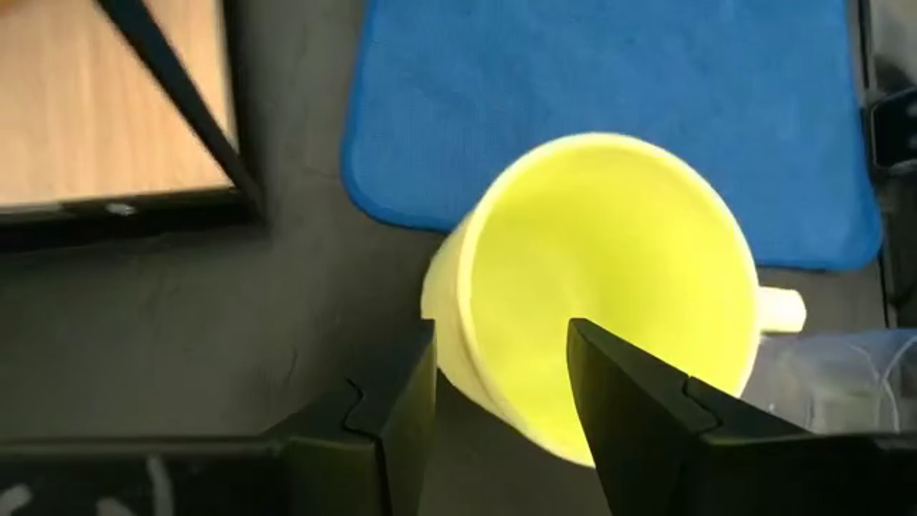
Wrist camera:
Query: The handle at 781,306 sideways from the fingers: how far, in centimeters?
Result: Something like 8.9 cm right.
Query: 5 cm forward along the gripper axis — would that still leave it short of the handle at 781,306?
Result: No.
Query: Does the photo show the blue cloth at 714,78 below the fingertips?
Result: No.
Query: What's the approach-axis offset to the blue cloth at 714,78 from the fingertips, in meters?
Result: Estimated 0.168 m.
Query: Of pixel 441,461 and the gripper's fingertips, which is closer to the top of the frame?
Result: The gripper's fingertips are closer to the top edge than pixel 441,461.
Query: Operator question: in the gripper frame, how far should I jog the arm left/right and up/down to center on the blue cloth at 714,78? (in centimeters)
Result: Shift 12.4 cm right and 6.4 cm up.
